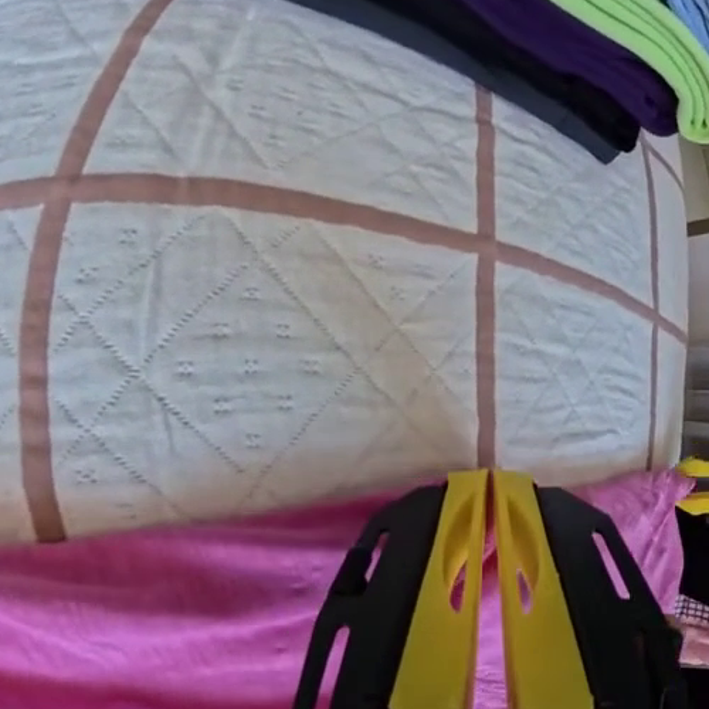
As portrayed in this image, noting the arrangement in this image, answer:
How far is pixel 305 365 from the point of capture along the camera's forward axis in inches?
6.92

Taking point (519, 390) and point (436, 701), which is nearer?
point (436, 701)

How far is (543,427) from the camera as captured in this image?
23.0cm

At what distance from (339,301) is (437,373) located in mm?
61

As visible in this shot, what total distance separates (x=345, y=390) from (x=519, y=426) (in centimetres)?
11.2

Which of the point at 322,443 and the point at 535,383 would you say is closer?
the point at 322,443

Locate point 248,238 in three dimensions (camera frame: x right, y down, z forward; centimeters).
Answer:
(-4.6, -5.0, 17.3)

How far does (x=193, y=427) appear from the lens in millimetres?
155

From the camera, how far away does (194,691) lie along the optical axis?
0.13 meters

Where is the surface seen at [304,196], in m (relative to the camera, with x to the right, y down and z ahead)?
(-0.026, -0.072, 0.185)

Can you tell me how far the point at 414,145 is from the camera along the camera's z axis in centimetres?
21.3

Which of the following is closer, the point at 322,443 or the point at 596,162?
the point at 322,443

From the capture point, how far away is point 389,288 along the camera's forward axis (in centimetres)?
19.7

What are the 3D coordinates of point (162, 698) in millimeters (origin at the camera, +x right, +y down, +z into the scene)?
(-95, 130, 121)

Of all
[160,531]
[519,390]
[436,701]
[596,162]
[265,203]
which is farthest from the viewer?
[596,162]

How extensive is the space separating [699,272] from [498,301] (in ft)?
5.63

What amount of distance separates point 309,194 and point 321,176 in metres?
0.01

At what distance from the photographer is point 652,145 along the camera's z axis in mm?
343

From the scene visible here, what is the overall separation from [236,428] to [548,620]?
0.443ft

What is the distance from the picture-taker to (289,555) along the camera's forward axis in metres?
0.15

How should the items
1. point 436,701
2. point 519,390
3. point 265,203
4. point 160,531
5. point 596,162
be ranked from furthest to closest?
point 596,162
point 519,390
point 265,203
point 160,531
point 436,701

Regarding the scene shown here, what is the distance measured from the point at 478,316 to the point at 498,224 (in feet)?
0.21

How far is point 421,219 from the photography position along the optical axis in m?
0.21
